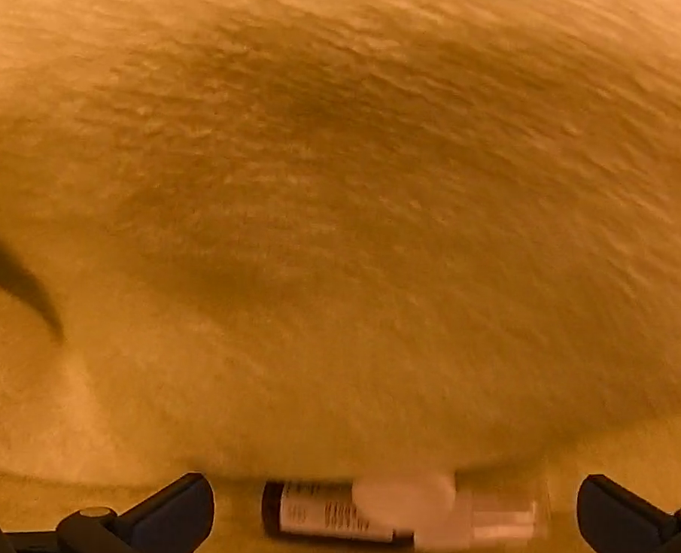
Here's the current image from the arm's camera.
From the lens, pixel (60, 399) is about 13.9 cm away.
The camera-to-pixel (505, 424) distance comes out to 10.6 cm.
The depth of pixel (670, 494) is 14.0 cm.
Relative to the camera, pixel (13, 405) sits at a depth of 12.7 cm.
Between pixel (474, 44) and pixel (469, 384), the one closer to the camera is pixel (474, 44).
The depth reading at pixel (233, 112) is 7.6 cm.
